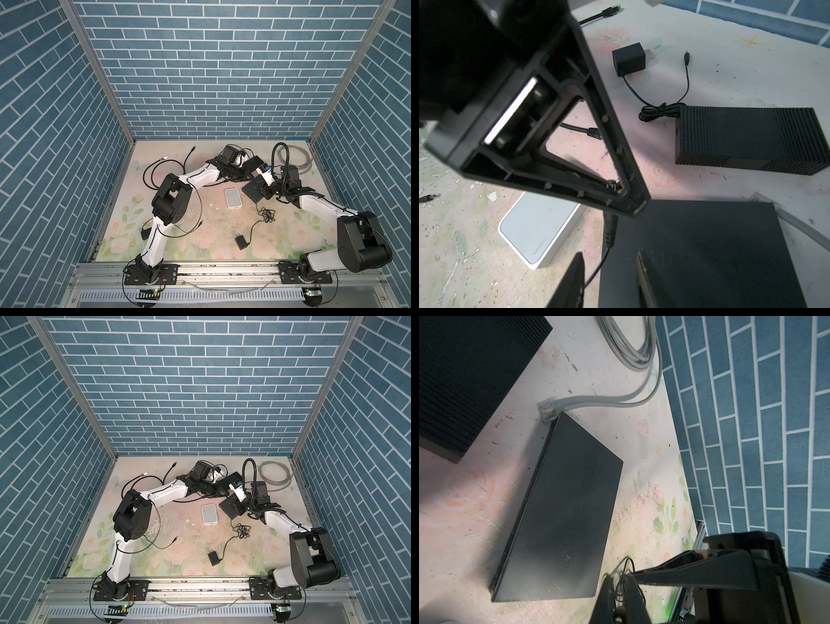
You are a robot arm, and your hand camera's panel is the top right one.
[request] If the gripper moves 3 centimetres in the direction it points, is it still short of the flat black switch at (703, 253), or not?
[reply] Yes
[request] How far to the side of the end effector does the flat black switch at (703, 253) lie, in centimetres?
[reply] 8.9 to the right
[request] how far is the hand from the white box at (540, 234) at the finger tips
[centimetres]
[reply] 12.0
